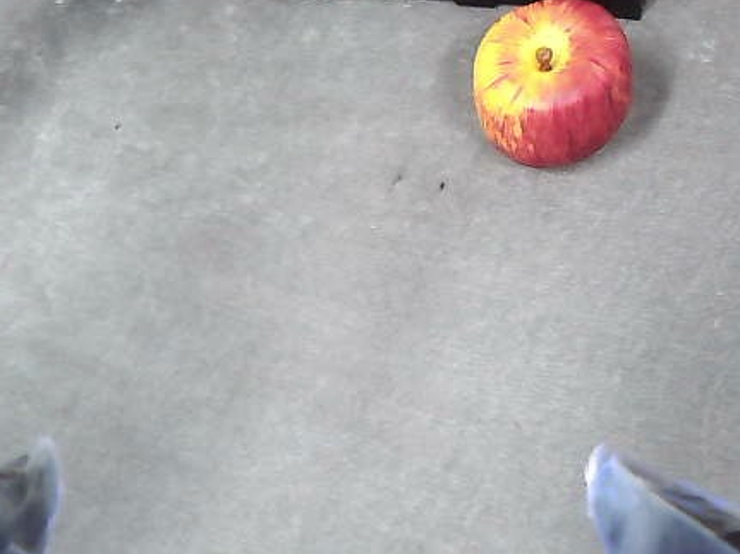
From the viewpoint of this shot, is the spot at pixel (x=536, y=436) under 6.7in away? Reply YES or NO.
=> NO
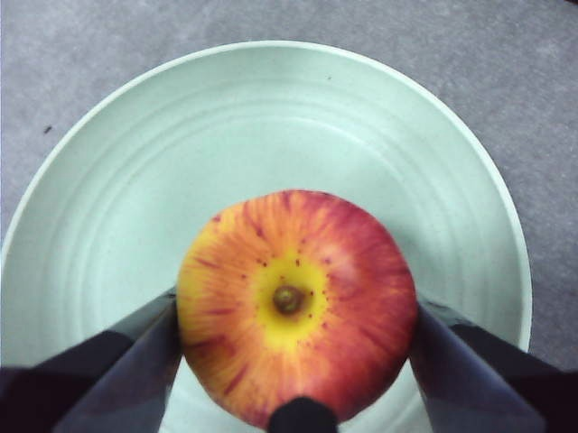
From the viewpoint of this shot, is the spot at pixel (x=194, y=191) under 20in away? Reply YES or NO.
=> YES
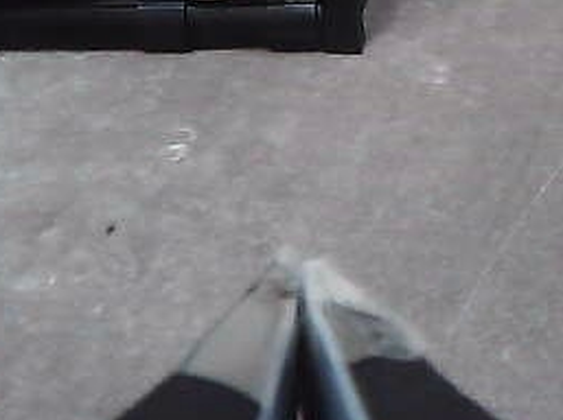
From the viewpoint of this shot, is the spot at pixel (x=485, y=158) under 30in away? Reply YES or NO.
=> YES
